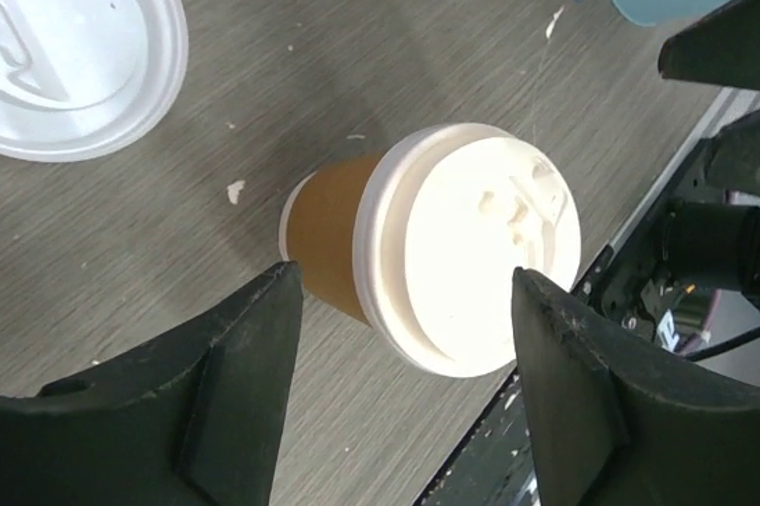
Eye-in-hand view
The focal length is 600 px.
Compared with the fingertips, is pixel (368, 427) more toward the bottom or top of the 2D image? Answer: bottom
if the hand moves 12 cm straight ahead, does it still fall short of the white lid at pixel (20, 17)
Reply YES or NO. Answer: NO
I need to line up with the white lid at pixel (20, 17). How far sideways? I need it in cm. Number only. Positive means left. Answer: 12.7
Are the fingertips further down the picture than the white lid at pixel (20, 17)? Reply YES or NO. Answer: YES
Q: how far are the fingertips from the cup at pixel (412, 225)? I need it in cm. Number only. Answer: 3.3
